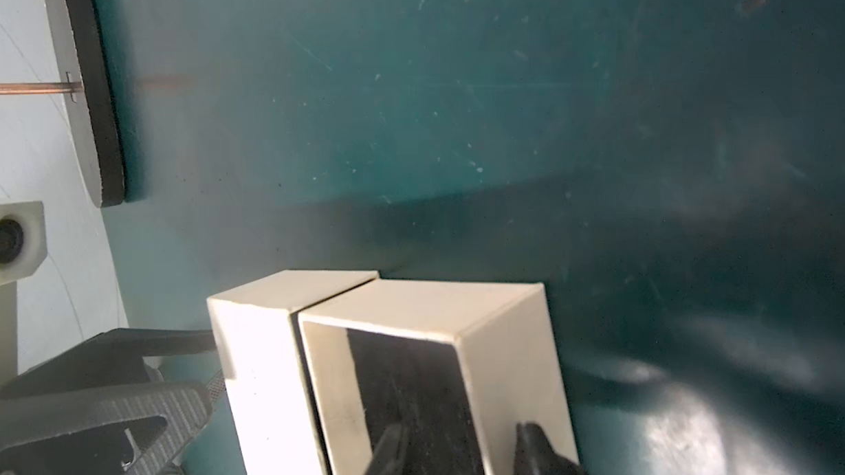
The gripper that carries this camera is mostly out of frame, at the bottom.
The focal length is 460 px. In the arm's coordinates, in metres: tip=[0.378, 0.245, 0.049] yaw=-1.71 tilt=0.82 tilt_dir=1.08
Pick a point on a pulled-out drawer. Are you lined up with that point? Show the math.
Pulled-out drawer: at (524, 359)
Going straight down, the gripper lands at: (485, 428)
Error right in the image ≈ 0.000 m
Error up in the image ≈ 0.010 m
Image right, in the arm's axes = (cos(yaw), sin(yaw)) = (cos(-1.71), sin(-1.71)) = (-0.139, -0.990)
Image up, in the arm's axes = (-sin(yaw), cos(yaw)) = (0.990, -0.139)
Move = error right · image right + error up · image up = 0.000 · (-0.139, -0.990) + 0.010 · (0.990, -0.139) = (0.010, -0.001) m
Target = tip + move = (0.378, 0.245) + (0.010, -0.001) = (0.388, 0.244) m
Length of the move = √(0.010² + (-0.001)²) = 0.010 m
Lined up (within 0.02 m)? 0.010 < 0.02, so yes
